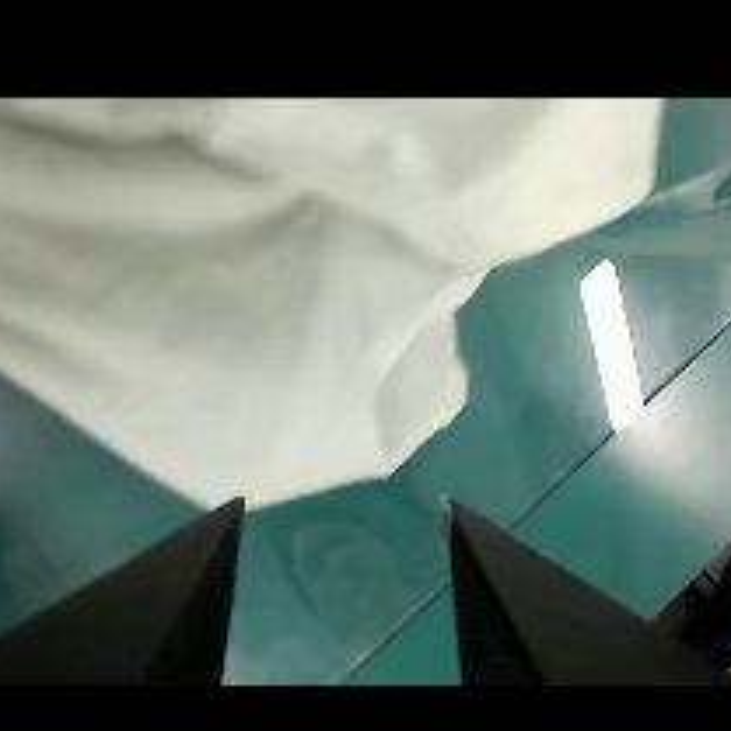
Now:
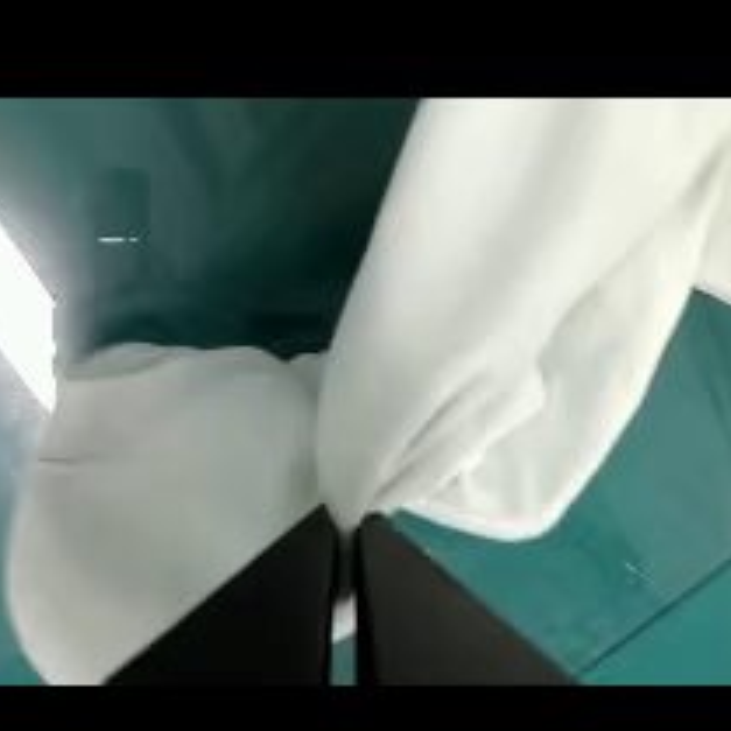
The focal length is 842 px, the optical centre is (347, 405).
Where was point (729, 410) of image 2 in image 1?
[523, 386]
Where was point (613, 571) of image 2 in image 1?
[413, 557]
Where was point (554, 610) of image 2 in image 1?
[356, 604]
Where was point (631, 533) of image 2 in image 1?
[430, 518]
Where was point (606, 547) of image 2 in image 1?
[407, 535]
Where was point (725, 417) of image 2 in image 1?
[519, 394]
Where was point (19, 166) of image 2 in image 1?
out of view
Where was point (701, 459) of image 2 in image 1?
[496, 437]
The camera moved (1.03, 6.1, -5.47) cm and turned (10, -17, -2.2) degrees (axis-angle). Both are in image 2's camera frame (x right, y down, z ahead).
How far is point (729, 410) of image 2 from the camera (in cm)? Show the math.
Match in image 1: (523, 386)
Lens distortion: small
Without the rotation = (523, 386) rotated by (-10, 17, 2.2) degrees = (813, 555)
Shift in y = 555 − 410 = 145 px
Pixels from centre = 555 − 405 = 150 px
Depth = (focal length × move down − pixels from centre × move ahead) ÷ shift = (842 × 6.1 − 150 × (-5.47)) ÷ 145 = (5136.2 − (-820.5)) ÷ 145 = 5956.7 ÷ 145 = 41.1 cm
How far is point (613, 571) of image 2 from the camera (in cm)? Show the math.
Match in image 1: (413, 557)
Lens distortion: small
Without the rotation = (413, 557) rotated by (-10, 17, 2.2) degrees = (680, 742)
Shift in y = 742 − 571 = 171 px
Pixels from centre = 742 − 405 = 337 px
Depth = (focal length × move down − pixels from centre × move ahead) ÷ shift = (842 × 6.1 − 337 × (-5.47)) ÷ 171 = (5136.2 − (-1843.39)) ÷ 171 = 6979.59 ÷ 171 = 40.8 cm
